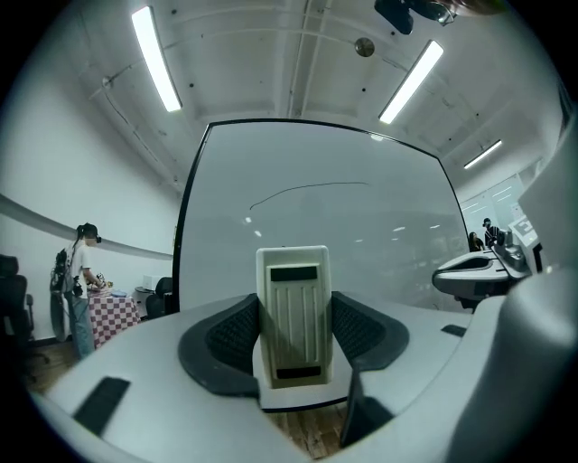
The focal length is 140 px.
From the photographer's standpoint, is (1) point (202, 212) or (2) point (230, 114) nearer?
(1) point (202, 212)

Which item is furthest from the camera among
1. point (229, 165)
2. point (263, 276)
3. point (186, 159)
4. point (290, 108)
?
point (186, 159)

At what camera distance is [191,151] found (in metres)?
2.09

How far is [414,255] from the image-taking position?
34.2 cm

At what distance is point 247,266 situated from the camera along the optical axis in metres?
0.30

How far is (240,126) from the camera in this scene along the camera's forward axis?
0.42 metres

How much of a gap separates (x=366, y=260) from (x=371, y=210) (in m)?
0.15

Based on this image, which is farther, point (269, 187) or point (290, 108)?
point (290, 108)

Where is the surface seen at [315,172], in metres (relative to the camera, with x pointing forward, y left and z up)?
(0.385, -0.076, 0.171)

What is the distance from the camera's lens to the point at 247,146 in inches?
15.57

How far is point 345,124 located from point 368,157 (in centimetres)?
272.4

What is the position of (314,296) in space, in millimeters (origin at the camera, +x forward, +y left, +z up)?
(89, -17, -47)

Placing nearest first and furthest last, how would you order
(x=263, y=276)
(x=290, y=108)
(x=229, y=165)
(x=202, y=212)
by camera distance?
1. (x=263, y=276)
2. (x=202, y=212)
3. (x=229, y=165)
4. (x=290, y=108)

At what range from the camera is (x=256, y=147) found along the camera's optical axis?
1.298 feet

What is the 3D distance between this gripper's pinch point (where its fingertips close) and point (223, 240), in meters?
0.26

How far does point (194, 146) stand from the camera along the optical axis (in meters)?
2.00

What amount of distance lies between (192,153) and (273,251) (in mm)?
3170

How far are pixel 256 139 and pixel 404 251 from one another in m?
0.60

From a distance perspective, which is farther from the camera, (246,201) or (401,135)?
(401,135)

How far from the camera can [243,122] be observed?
1.415 ft

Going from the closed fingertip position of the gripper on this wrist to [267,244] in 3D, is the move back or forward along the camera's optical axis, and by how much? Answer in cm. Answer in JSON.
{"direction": "forward", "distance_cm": 20.5}

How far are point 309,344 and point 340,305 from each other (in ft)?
0.12

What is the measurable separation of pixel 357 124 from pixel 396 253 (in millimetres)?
3094

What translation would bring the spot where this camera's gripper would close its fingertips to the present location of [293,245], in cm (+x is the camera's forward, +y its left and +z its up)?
(20.9, 0.1, 1.6)

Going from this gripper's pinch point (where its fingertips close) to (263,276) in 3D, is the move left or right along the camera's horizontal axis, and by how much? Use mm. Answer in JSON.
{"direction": "left", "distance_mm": 27}

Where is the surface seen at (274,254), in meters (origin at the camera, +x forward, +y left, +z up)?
(0.096, 0.012, -0.018)

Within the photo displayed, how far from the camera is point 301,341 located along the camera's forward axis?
0.08m
